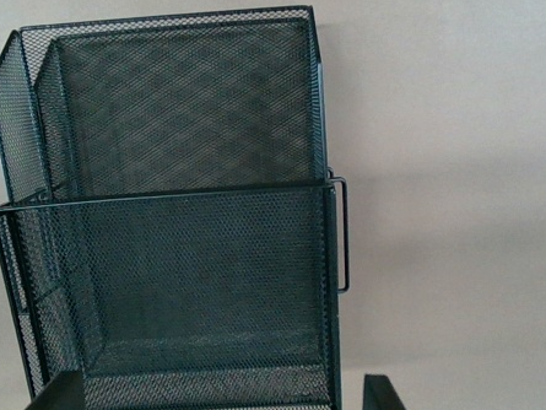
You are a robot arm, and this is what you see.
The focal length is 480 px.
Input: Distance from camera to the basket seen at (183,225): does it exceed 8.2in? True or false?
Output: True
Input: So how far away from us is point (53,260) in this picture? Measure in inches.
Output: 16.3
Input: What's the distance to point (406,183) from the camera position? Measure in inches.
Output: 19.2
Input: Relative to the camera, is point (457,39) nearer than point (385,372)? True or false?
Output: True
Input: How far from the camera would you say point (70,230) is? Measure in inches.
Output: 18.0
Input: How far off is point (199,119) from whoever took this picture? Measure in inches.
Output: 18.5
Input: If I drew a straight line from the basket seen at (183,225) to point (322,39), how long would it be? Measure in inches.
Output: 9.0
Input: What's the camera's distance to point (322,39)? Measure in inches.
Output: 17.9
